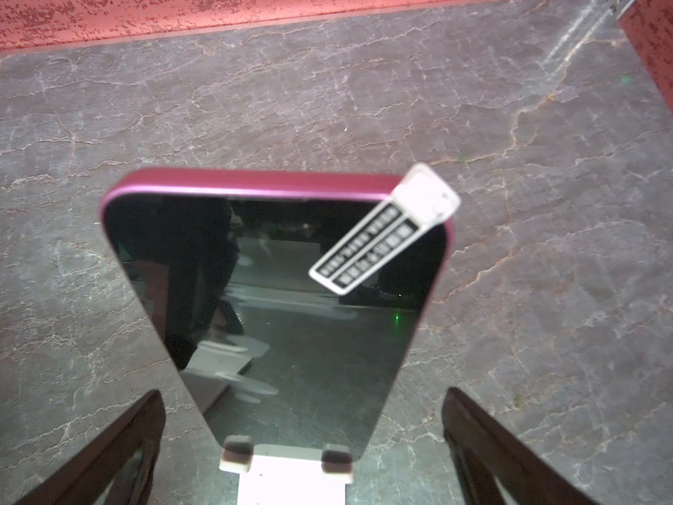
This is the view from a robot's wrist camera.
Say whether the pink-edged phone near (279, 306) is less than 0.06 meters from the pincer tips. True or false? true
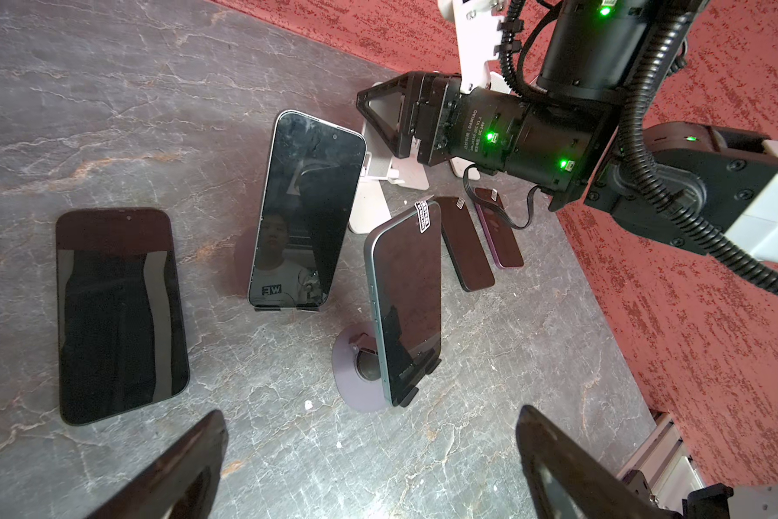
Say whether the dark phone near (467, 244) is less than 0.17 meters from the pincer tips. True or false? false
